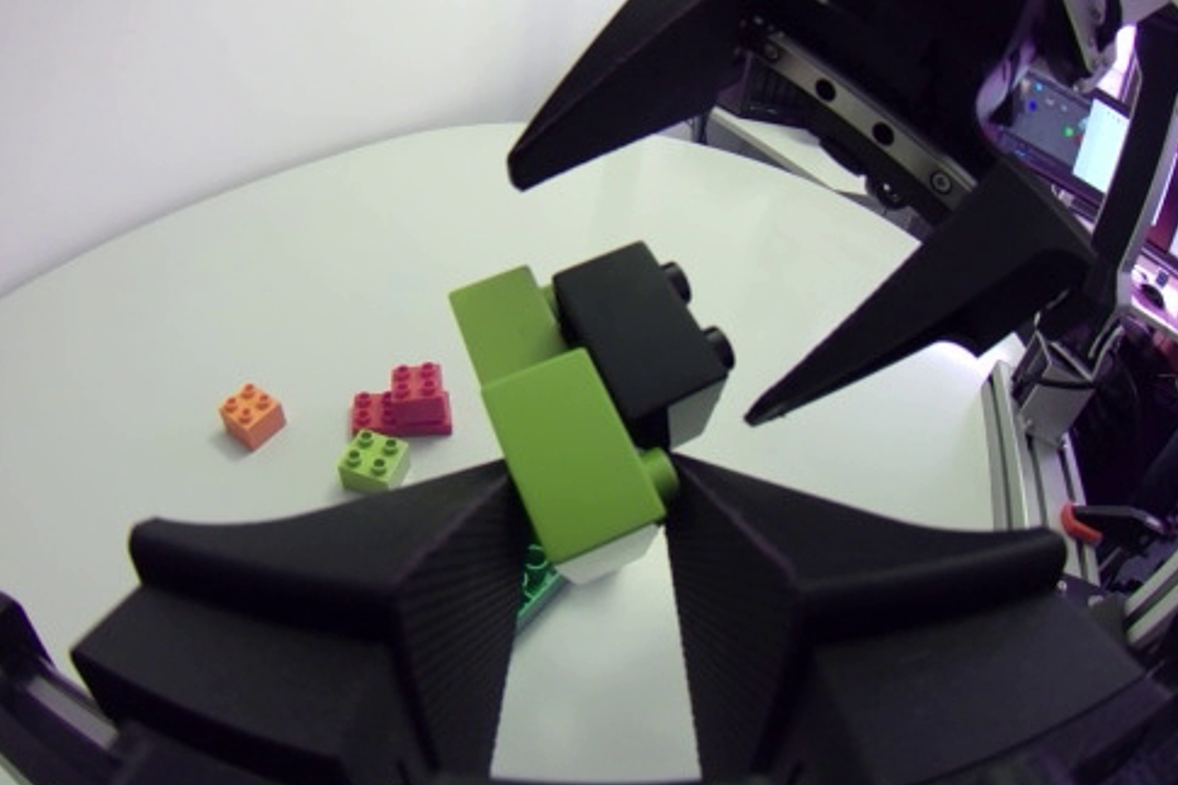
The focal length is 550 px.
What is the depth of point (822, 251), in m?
0.67
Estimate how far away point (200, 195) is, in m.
0.56
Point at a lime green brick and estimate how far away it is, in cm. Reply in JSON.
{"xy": [591, 484], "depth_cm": 8.5}
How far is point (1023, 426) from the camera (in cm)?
35.1
